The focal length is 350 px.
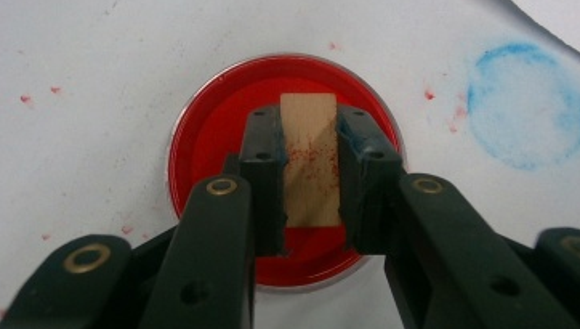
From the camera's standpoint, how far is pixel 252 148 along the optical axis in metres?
0.084

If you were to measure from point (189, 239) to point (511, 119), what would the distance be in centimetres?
12.5

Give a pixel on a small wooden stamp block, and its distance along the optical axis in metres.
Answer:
[310,161], 0.100 metres

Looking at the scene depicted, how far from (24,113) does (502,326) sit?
0.161m

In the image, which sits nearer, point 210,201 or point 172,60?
point 210,201

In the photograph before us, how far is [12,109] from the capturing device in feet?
0.432

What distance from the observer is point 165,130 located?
0.130 meters

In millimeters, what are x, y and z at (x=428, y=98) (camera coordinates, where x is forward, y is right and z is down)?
(131, 52, -25)

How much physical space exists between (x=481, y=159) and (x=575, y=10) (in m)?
0.072

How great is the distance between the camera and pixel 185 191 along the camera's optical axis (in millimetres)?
113

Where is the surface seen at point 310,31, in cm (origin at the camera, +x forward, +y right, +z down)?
(13.5, 0.8, -5.2)

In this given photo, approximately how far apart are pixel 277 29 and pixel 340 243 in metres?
0.084

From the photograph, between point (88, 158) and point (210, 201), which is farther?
point (88, 158)

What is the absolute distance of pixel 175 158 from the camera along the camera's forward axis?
0.369ft

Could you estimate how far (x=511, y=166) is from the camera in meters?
0.127

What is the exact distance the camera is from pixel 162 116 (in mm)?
131

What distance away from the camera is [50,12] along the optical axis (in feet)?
0.452
